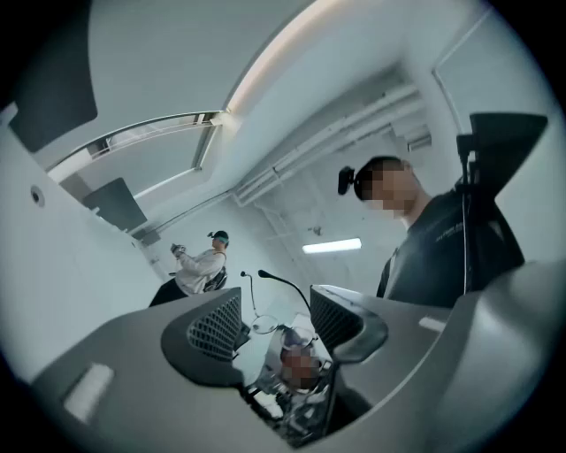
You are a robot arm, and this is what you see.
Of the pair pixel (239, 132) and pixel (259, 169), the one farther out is pixel (259, 169).
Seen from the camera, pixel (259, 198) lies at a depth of 2.87 m.
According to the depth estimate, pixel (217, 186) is 1.80 m from the camera.
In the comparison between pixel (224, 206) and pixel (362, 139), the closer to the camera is pixel (362, 139).
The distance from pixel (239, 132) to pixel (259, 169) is 1.27 m.
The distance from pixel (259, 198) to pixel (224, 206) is 0.77 m.
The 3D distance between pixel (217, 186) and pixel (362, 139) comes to 1.96 m.
